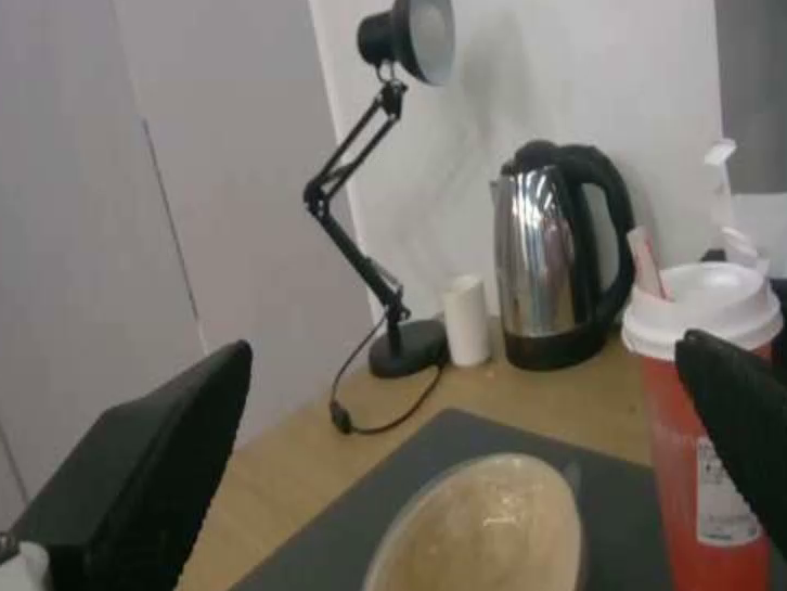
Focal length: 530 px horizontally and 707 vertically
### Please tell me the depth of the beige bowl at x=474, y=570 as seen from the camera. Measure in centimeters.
43.9 cm.

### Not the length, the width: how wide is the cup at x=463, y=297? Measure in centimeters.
6.5 cm.

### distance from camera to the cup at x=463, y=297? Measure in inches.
31.6 in.

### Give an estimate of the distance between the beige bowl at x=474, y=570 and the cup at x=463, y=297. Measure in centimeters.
40.3 cm.

